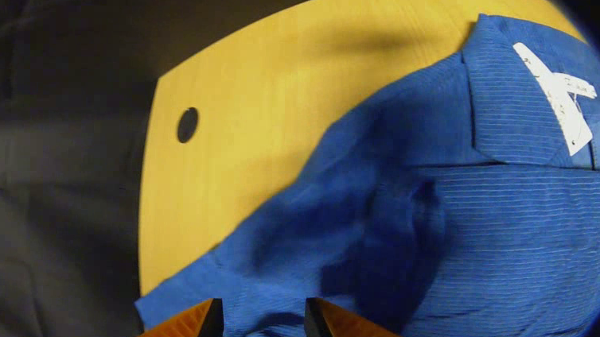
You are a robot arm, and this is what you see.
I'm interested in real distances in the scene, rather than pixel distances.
For the log: distance between point (36,127) and point (322,260)? Roughly is fine. Write numbers in words.
=> sixty-one centimetres
Tell me the distance from the viewpoint to point (465,149). Roughly is fine. Write numbers in words.
=> fifteen centimetres
Would you say point (36,127) lies more than 10 centimetres from where the camera is?
=> yes
Could you check if point (83,199) is closer to the camera than 100 centimetres?
=> yes
How far does the camera sit from point (224,295)? Roughly is fine. Write numbers in words.
=> twenty-five centimetres
What's the distance to point (51,205) from the camera position? Roughly is fine. Write numbers in words.
=> forty centimetres
what is distance of point (322,260) to the camera
Roughly is fine. Write numbers in words.
=> nineteen centimetres
How far away does point (66,177) sit from the point where this was shot? Roughly is fine. Write numbers in words.
=> forty-four centimetres
